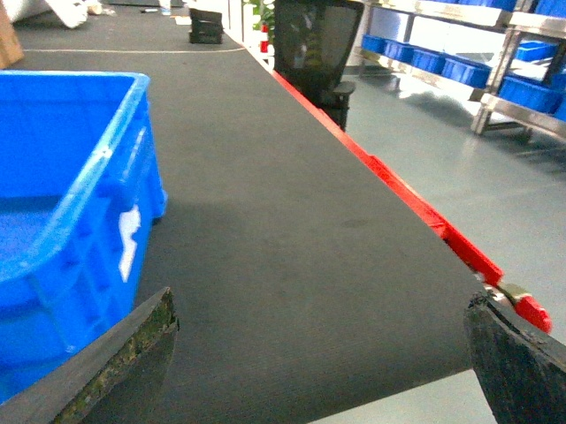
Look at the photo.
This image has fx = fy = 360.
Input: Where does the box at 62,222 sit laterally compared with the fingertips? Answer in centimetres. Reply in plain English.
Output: The lateral move that lines the hand up with the box at 62,222 is 13.7 cm to the left.
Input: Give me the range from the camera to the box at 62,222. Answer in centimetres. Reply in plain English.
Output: The image puts the box at 62,222 at a depth of 19.6 cm.
